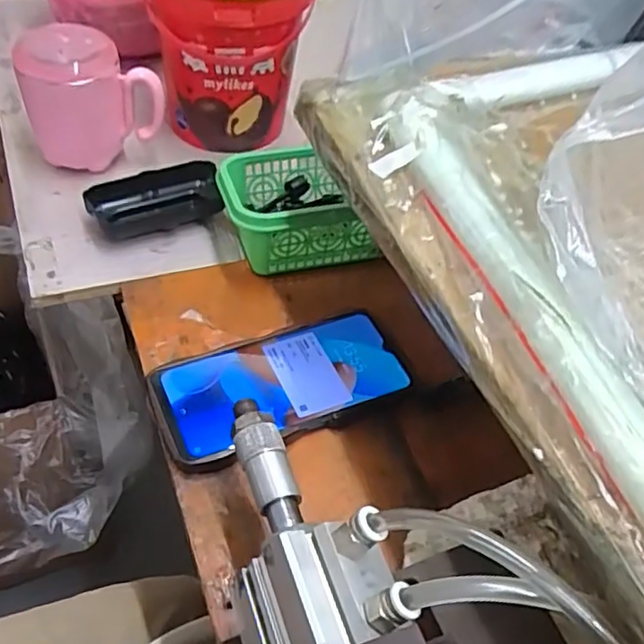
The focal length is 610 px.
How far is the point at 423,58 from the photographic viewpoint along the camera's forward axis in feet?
1.490

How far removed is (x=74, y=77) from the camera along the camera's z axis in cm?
47.4

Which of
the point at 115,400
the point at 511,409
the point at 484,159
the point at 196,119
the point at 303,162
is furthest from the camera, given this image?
the point at 115,400

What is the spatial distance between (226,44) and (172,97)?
81mm

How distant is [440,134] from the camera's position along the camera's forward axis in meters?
0.340

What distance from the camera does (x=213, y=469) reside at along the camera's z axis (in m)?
0.352

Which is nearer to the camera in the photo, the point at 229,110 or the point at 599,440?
the point at 599,440

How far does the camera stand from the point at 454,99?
1.194ft

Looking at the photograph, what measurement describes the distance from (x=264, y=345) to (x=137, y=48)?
40.0 centimetres

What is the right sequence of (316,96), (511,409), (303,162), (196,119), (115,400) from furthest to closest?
(115,400)
(196,119)
(303,162)
(316,96)
(511,409)

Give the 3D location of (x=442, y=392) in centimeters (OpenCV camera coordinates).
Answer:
(7.6, 4.9, 40.3)

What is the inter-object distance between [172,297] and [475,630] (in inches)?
11.93

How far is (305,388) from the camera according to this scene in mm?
392

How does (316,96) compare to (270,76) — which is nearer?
(316,96)

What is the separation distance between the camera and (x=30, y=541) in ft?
2.206

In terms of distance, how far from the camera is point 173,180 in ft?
1.696

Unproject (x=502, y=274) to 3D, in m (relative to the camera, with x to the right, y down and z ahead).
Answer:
(0.074, -0.017, 0.273)

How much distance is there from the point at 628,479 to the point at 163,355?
0.295m

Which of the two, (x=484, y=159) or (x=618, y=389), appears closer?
(x=618, y=389)

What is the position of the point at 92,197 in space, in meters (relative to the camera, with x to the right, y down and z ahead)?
(-0.180, -0.094, 0.476)

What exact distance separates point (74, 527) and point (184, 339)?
338mm

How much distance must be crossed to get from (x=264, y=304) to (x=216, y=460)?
0.143m

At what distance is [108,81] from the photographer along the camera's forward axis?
491 millimetres
